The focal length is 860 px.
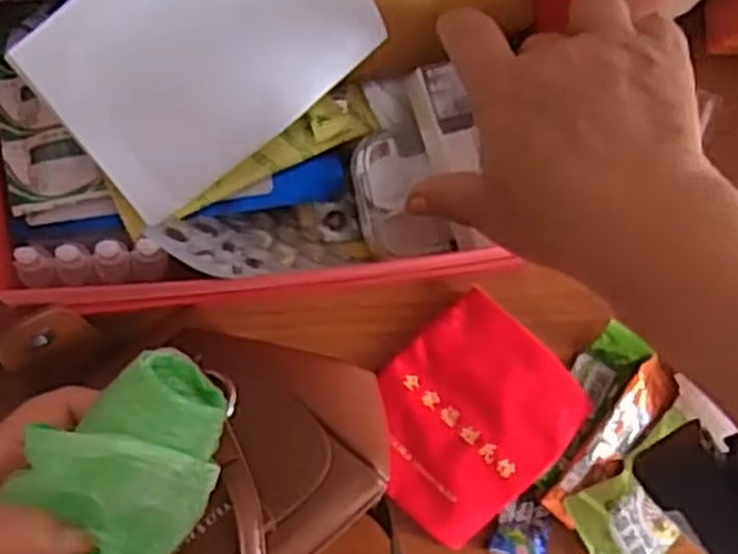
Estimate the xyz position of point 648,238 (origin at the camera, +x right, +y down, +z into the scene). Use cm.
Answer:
(9.4, -1.3, 31.8)

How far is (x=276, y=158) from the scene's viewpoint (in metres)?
0.431

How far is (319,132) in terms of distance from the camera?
0.432m

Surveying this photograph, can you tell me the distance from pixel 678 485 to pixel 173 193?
249 millimetres

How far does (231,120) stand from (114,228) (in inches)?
3.06

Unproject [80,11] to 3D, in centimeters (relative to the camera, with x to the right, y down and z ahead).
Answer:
(-12.6, -11.4, 36.2)

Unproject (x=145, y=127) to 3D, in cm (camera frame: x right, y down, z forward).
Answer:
(-10.6, -6.9, 39.1)

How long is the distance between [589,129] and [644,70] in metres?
0.036

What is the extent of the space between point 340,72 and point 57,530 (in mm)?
251

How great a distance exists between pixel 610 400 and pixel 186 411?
0.297 meters

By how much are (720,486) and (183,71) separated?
280mm

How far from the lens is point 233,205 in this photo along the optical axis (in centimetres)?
42.8

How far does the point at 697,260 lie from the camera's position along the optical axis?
312 millimetres

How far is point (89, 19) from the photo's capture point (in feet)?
1.196

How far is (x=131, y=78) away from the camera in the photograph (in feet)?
1.253

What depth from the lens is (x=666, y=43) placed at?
36.9cm

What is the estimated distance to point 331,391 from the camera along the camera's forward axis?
16.33 inches

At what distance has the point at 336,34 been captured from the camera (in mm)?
416
